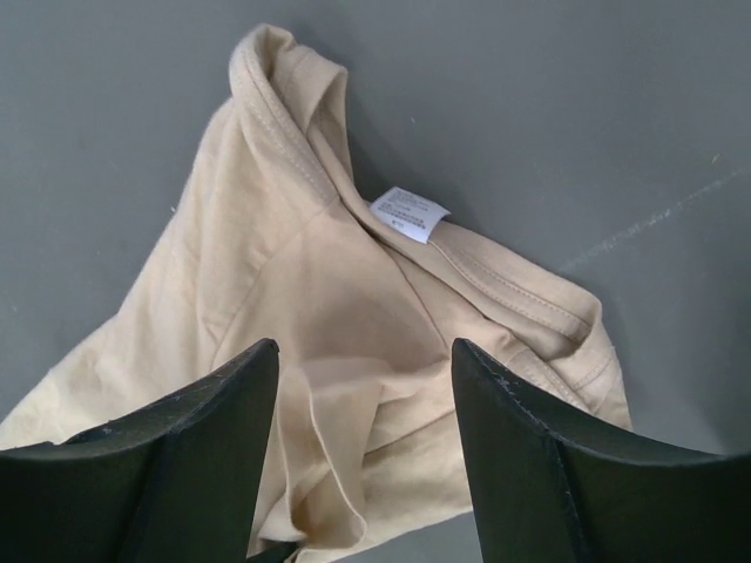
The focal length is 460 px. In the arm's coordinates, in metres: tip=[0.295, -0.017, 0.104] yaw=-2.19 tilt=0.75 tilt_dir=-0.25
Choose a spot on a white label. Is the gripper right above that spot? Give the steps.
White label: at (411, 214)
Where the gripper would land: (418, 299)
Offset right in the image ≈ -0.002 m
Offset up in the image ≈ 0.041 m
Image right, in the arm's axes = (cos(yaw), sin(yaw)) = (cos(-2.19), sin(-2.19)) = (-0.580, -0.814)
Image up, in the arm's axes = (-sin(yaw), cos(yaw)) = (0.814, -0.580)
Move = offset right · image right + offset up · image up = -0.002 · (-0.580, -0.814) + 0.041 · (0.814, -0.580) = (0.035, -0.022) m
New position = tip + move = (0.295, -0.017) + (0.035, -0.022) = (0.330, -0.039) m
Distance to move = √(0.035² + (-0.022)²) = 0.041 m
Lined up (within 0.02 m)? 0.041 ≥ 0.02, so no
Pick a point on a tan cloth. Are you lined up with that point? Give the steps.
Tan cloth: at (272, 249)
Where the gripper would land: (418, 299)
Offset right in the image ≈ -0.073 m
Offset up in the image ≈ 0.023 m
Image right, in the arm's axes = (cos(yaw), sin(yaw)) = (cos(-2.19), sin(-2.19)) = (-0.580, -0.814)
Image up, in the arm's axes = (-sin(yaw), cos(yaw)) = (0.814, -0.580)
Move = offset right · image right + offset up · image up = -0.073 · (-0.580, -0.814) + 0.023 · (0.814, -0.580) = (0.061, 0.046) m
New position = tip + move = (0.295, -0.017) + (0.061, 0.046) = (0.356, 0.029) m
Distance to move = √(0.061² + 0.046²) = 0.076 m
Lined up (within 0.02 m)? 0.076 ≥ 0.02, so no
